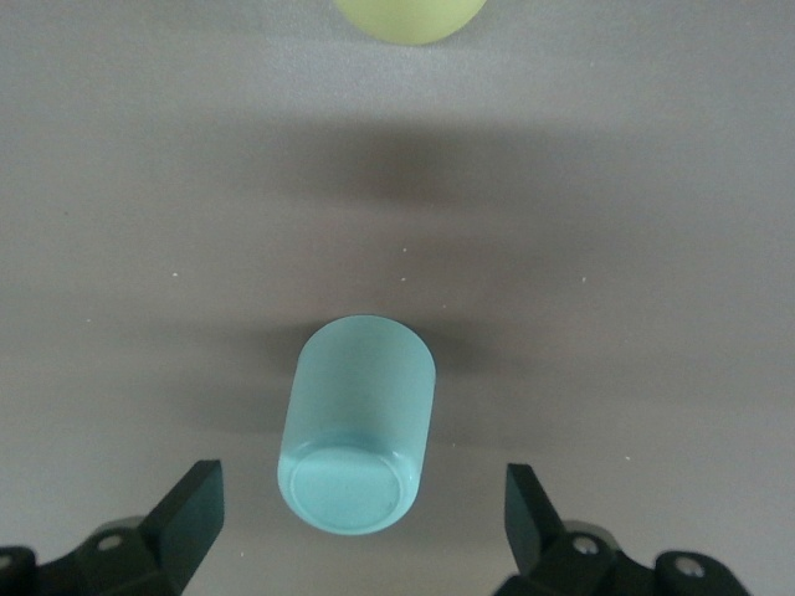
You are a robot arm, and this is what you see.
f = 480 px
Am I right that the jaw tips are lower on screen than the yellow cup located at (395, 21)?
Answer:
yes
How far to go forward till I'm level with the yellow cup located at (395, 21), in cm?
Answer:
2.5
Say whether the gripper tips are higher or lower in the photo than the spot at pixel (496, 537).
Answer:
higher
